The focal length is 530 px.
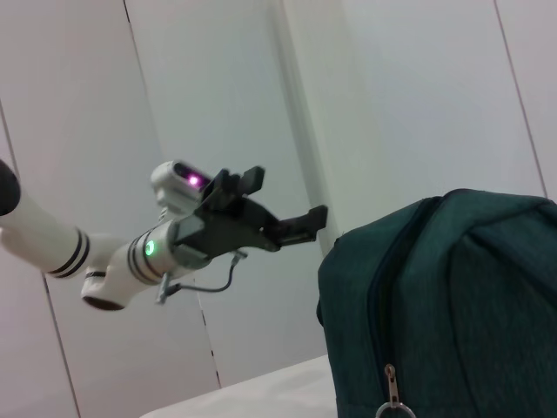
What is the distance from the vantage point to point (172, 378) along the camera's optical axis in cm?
147.2

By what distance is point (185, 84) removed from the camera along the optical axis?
140.0 cm

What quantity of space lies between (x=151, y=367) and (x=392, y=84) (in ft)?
3.29

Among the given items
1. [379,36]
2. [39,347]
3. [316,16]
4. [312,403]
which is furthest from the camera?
[39,347]

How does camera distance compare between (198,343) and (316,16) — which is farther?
(198,343)

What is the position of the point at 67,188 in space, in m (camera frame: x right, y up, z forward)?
(-0.569, 0.058, 1.391)

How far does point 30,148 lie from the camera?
4.497 ft

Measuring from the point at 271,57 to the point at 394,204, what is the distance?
0.59m

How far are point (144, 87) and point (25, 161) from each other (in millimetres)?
359

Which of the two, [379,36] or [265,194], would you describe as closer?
[379,36]

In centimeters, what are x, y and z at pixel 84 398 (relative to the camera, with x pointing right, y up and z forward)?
(-53.3, -50.1, 142.1)

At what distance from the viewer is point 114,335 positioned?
143.2 centimetres

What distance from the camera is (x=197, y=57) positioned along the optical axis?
55.06 inches

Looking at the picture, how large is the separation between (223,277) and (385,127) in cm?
69.4

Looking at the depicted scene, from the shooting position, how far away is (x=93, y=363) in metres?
1.42

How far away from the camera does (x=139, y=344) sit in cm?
144.8

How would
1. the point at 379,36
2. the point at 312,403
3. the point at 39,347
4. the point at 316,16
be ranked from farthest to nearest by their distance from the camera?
the point at 39,347, the point at 316,16, the point at 379,36, the point at 312,403

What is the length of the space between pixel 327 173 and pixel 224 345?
575mm

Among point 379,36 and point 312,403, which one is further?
point 379,36

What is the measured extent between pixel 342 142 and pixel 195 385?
804 mm

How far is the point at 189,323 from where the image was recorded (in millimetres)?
1470

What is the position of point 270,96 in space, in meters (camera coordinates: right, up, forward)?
(-0.038, 0.304, 1.399)

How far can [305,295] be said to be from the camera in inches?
58.85
